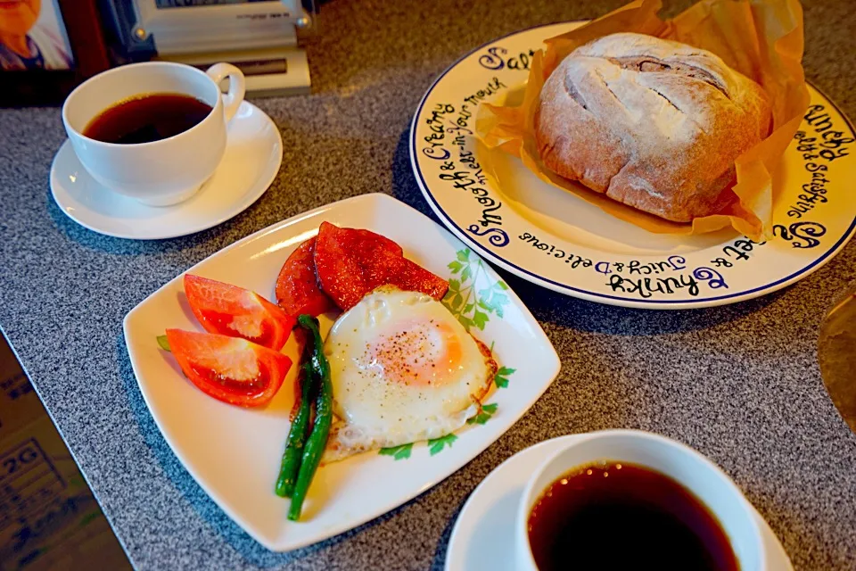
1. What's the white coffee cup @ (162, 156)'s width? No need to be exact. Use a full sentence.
The width of the white coffee cup @ (162, 156) is 107 millimetres.
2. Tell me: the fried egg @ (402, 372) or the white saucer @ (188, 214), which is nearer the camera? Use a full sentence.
When the fried egg @ (402, 372) and the white saucer @ (188, 214) are compared by distance to the camera, the closer is the fried egg.
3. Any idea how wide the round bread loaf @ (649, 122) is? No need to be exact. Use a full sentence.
Width-wise, the round bread loaf @ (649, 122) comes in at 144 millimetres.
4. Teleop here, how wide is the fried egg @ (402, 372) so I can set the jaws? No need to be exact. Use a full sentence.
The breadth of the fried egg @ (402, 372) is about 106 millimetres.
